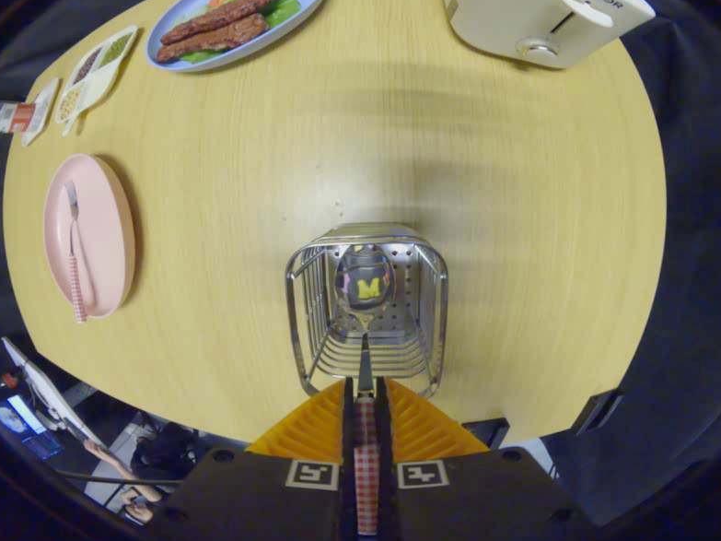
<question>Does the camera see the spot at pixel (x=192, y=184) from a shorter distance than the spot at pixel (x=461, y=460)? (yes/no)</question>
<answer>No.</answer>
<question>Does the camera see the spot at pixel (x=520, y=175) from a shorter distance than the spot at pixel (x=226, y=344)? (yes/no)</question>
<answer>Yes.</answer>
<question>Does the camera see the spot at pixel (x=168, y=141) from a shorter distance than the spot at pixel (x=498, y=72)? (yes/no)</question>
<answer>No.</answer>
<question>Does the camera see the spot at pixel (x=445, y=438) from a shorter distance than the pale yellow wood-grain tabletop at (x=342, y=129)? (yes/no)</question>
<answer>Yes.</answer>
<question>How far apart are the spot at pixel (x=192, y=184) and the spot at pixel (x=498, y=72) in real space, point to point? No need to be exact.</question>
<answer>30 cm.</answer>
